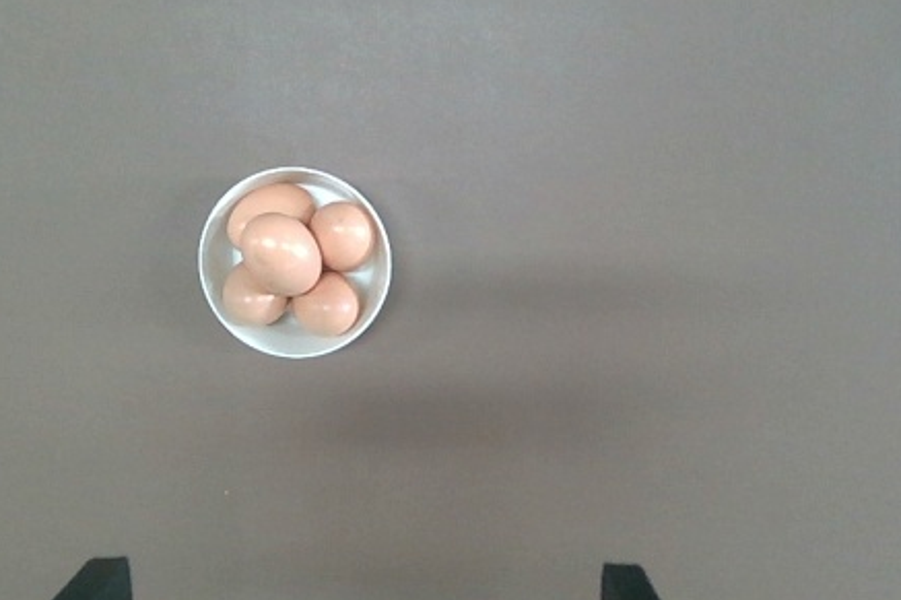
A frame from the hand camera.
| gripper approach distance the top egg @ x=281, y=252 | 12.4 inches |
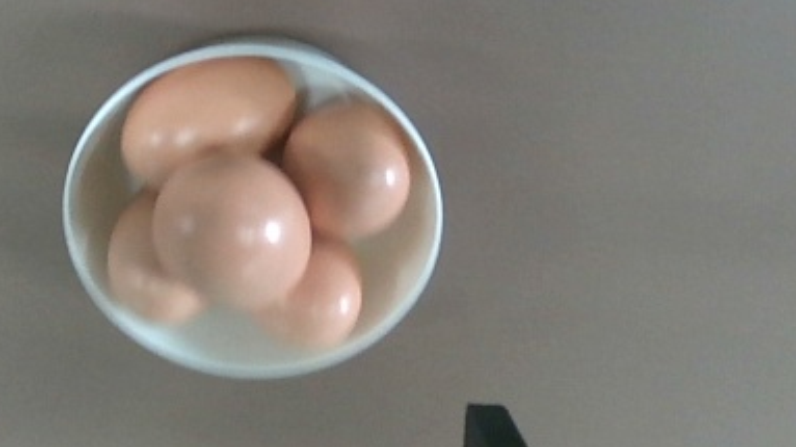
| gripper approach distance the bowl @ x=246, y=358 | 4.4 inches |
